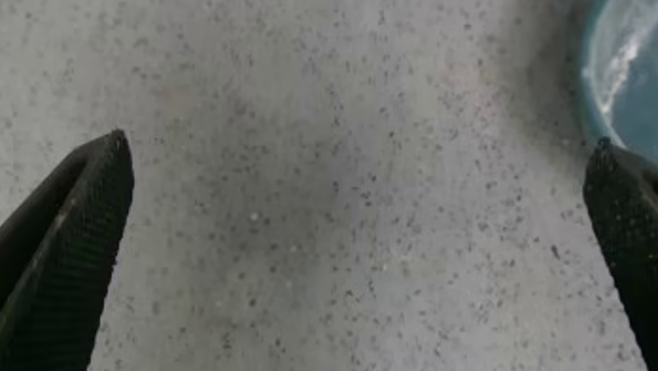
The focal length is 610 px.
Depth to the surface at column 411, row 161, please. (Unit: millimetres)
About 325 millimetres.
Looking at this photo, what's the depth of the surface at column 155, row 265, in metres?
About 0.316 metres.
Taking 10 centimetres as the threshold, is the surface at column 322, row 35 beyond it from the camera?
Yep.
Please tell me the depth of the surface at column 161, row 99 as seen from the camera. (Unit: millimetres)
About 336 millimetres.
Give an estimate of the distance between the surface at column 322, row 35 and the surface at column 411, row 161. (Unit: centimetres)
About 8.7 centimetres.
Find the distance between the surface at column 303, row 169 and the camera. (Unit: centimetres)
About 32.6 centimetres.
